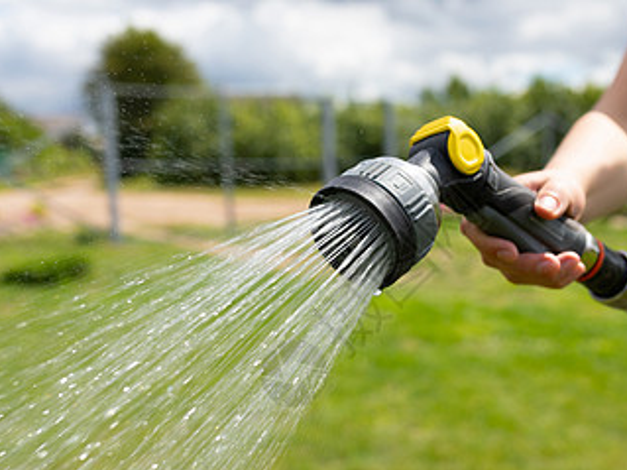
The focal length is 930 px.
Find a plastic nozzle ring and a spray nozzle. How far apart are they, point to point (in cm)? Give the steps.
Plastic nozzle ring: at (456, 142), depth ~ 56.9 cm
Spray nozzle: at (474, 199), depth ~ 59.8 cm
Gap across the image ~ 3.5 cm
Depth gap = 59.8 - 56.9 = 2.9 cm
Distance = sqrt(gap across the image**2 + depth gap**2) = sqrt(3.5**2 + 2.9**2) = 4.5 cm
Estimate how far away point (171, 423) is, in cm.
55.0
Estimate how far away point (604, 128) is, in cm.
71.6
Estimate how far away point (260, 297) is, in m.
0.582
